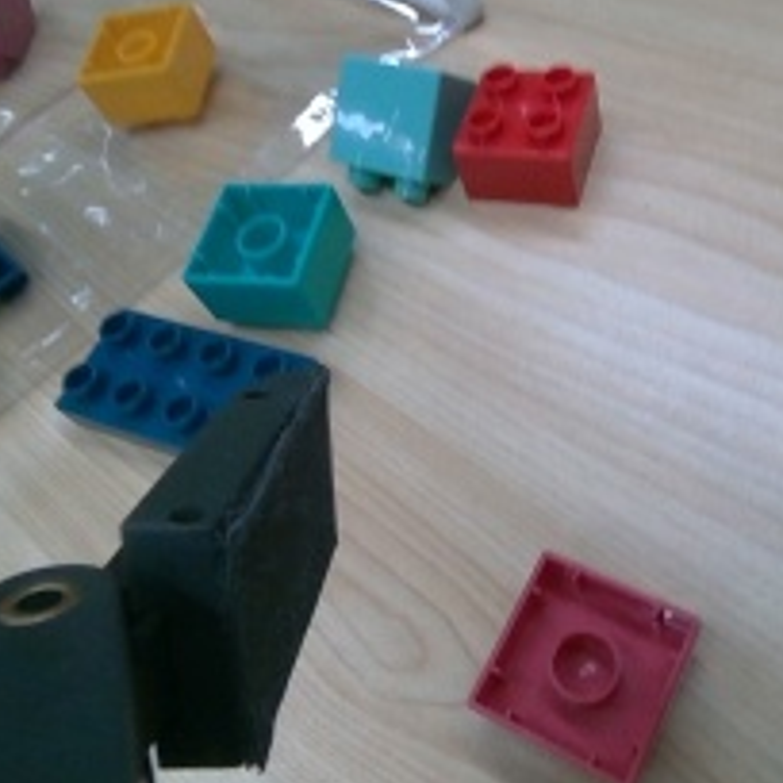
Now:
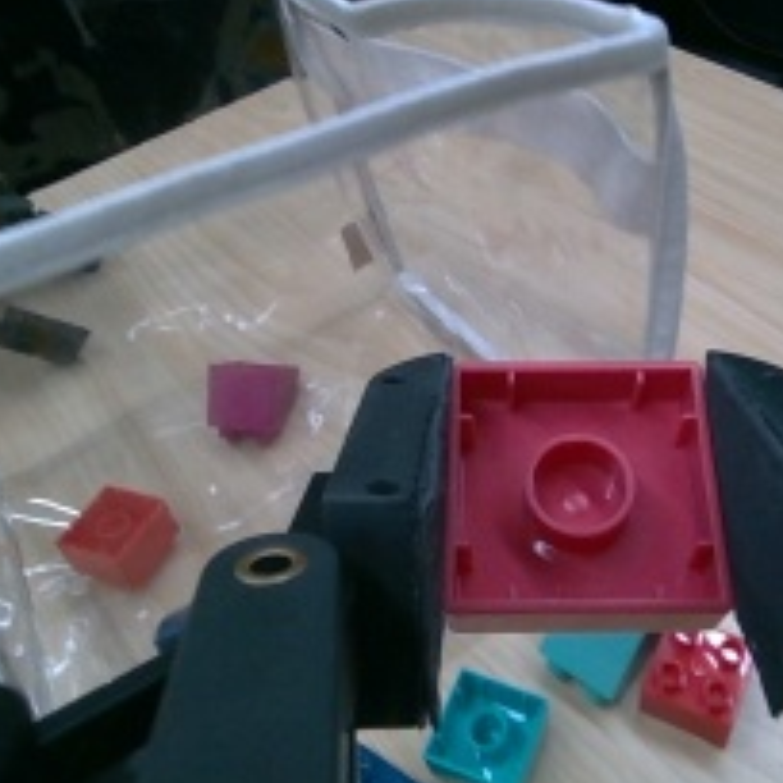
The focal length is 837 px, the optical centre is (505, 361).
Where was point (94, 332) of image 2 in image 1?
out of view
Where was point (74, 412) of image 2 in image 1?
out of view
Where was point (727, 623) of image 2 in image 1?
[555, 63]
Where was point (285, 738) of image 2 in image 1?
on the gripper
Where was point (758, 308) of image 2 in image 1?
out of view
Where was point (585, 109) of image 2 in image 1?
out of view
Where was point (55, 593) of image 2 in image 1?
out of view
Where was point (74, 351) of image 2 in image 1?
out of view
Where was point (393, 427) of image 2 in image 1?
on the gripper
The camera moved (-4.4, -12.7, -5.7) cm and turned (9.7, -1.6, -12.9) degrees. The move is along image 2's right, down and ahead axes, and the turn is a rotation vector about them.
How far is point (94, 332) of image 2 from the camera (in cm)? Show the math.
Match in image 1: out of view, so can't triangulate
Depth by eye ≈ 44.7 cm
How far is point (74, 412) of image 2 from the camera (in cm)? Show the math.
Match in image 1: out of view, so can't triangulate
Depth by eye ≈ 40.7 cm
